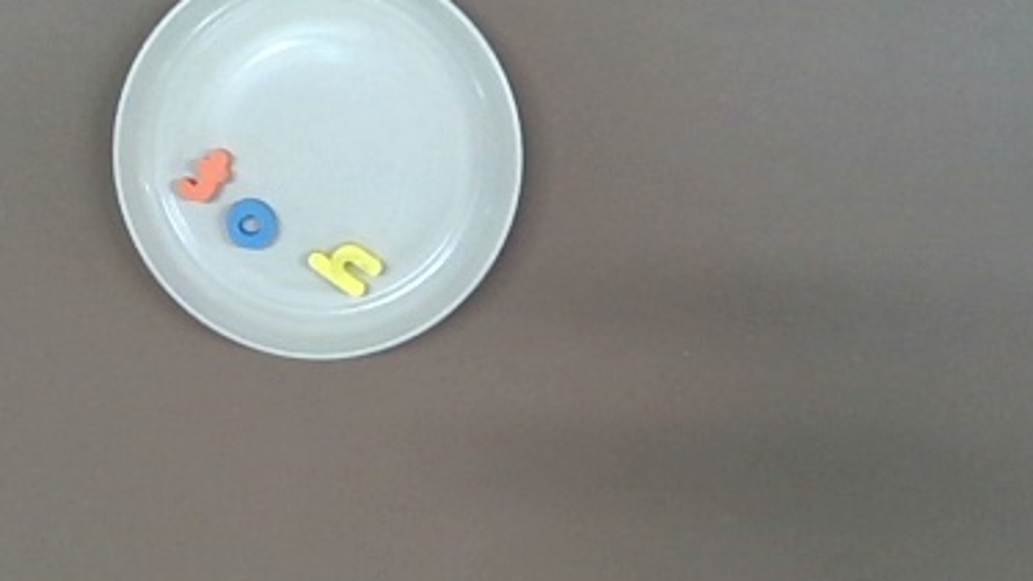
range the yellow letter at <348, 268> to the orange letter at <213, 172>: 8.4 centimetres
